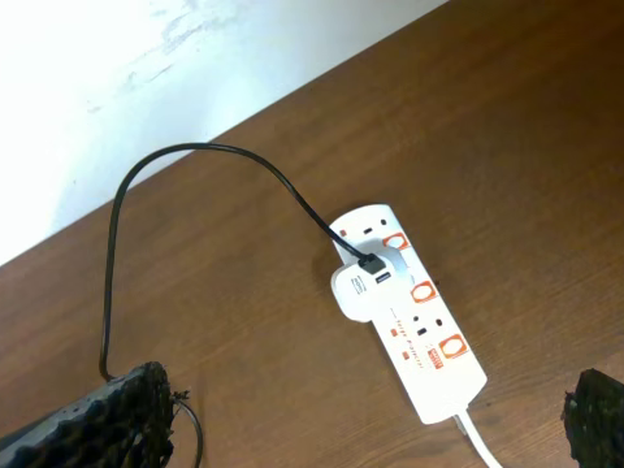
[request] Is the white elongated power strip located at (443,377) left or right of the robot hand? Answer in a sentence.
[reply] The lateral correction needed for the white elongated power strip located at (443,377) is to the right.
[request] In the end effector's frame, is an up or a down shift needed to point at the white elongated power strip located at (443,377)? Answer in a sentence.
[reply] To aim directly at the white elongated power strip located at (443,377), the end effector must shift, in its own frame, down.
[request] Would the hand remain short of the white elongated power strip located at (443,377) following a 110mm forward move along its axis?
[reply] Yes
